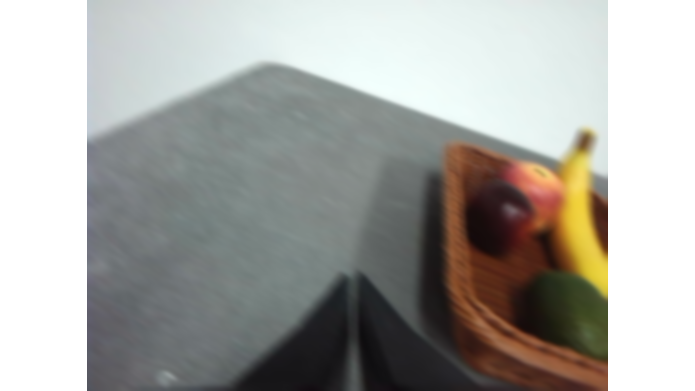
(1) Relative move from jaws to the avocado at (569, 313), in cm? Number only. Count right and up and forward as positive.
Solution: 14.0, -8.6, 9.6
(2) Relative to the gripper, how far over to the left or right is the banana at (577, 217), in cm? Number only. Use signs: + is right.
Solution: 22.7
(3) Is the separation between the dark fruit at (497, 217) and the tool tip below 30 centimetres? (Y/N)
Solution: Y
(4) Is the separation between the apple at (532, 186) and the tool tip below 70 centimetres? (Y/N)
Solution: Y
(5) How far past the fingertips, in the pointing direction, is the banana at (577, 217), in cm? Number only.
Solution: 24.3
